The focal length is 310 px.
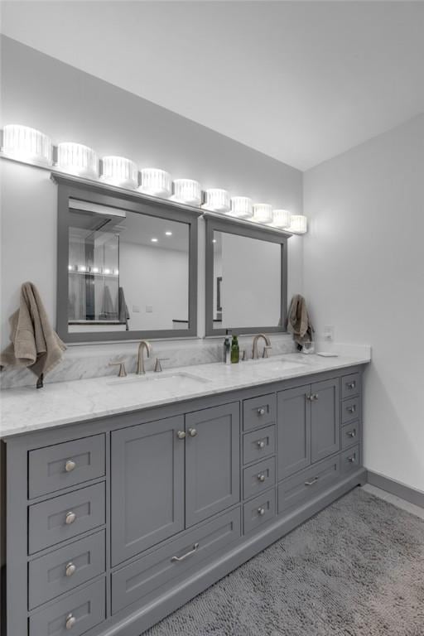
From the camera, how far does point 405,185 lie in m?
2.16

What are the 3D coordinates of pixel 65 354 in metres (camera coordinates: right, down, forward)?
(-0.76, 0.19, 1.64)

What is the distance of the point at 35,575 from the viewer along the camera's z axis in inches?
39.8

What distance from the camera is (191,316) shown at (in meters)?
2.12

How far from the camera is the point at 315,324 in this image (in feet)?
9.08

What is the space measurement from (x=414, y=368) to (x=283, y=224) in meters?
1.44

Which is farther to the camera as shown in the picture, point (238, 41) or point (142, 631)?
point (238, 41)

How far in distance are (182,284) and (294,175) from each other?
1583 millimetres

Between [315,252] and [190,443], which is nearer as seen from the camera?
[190,443]

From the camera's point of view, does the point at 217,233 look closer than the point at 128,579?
No

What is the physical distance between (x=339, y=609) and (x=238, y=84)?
8.79ft

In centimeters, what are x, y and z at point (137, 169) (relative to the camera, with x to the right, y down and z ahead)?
(-43, -86, 181)

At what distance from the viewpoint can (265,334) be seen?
256cm

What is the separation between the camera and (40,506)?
102cm

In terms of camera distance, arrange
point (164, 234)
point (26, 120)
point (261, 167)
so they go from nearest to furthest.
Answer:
point (26, 120) → point (164, 234) → point (261, 167)

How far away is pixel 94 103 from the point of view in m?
1.74

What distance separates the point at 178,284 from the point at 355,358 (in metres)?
1.46

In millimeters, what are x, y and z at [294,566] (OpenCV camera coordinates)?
(415, 1248, 1577)

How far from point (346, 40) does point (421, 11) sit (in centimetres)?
31

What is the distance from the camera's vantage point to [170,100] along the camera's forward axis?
1939mm

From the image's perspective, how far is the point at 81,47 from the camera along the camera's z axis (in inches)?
61.6

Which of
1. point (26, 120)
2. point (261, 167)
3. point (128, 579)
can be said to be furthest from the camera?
point (261, 167)

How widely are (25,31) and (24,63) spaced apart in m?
0.13
